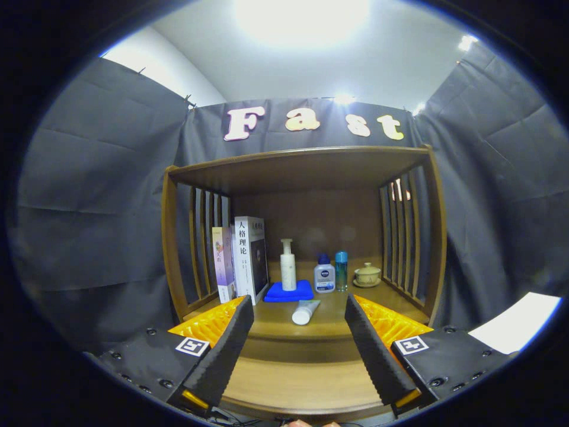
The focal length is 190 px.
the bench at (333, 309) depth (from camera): 40.5 centimeters
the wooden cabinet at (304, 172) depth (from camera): 44.5 centimeters
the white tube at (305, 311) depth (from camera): 34.8 centimeters
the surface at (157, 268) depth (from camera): 77.2 centimeters
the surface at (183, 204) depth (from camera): 90.9 centimeters
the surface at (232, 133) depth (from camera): 126.6 centimeters
